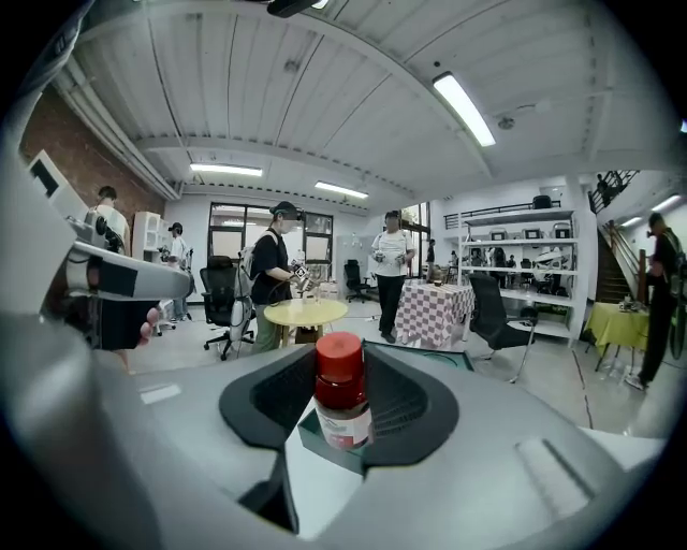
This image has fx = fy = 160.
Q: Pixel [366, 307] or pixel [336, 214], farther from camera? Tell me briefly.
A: Given pixel [366, 307] and pixel [336, 214], the farther one from the lens is pixel [336, 214].
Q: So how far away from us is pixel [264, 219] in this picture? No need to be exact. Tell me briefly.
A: In camera coordinates, pixel [264, 219] has a depth of 414 cm.
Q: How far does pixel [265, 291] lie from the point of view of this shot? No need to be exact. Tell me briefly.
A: In this image, the depth of pixel [265, 291] is roughly 121 cm.
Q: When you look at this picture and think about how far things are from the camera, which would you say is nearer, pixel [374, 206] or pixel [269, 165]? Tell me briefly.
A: The nearer to the camera, of pixel [374, 206] and pixel [269, 165], is pixel [269, 165].
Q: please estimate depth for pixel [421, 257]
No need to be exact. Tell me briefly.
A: Pixel [421, 257] is at a depth of 712 cm.
